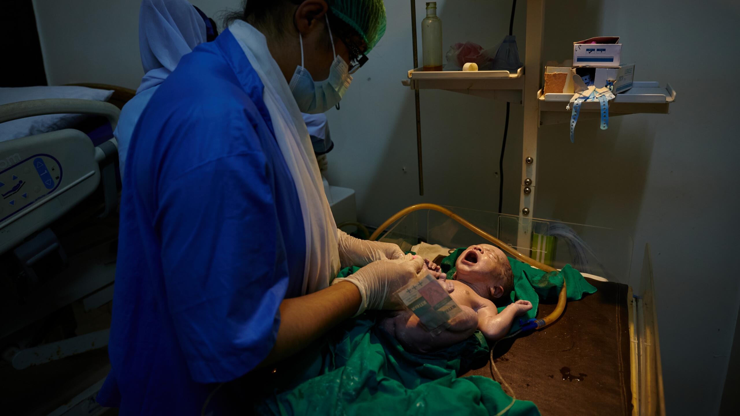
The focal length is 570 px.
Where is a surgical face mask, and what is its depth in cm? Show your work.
Location: (322, 89)
Edge pixels: (305, 112), (328, 17)
Size in pixels = √((328 − 305)² + (112 − 17)²) = 98 px
Actual size ≈ 15.1 cm
Distance = focal length × actual size ÷ size in pixels = 570 × 15.1 ÷ 98 = 87.8 cm
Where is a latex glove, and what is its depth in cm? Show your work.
Location: (385, 281)
Edge pixels: (331, 283), (426, 269)
Size in pixels = √((426 − 331)² + (283 − 269)²) = 96 px
Actual size ≈ 15.9 cm
Distance = focal length × actual size ÷ size in pixels = 570 × 15.9 ÷ 96 = 94.4 cm
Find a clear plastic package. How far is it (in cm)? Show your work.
Location: (430, 303)
Edge pixels: (408, 283), (452, 323)
Size in pixels = √((452 − 408)² + (323 − 283)²) = 59 px
Actual size ≈ 9.3 cm
Distance = focal length × actual size ÷ size in pixels = 570 × 9.3 ÷ 59 = 89.8 cm
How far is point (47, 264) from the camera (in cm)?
113.3
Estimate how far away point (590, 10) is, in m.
1.229
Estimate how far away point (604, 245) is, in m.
1.229
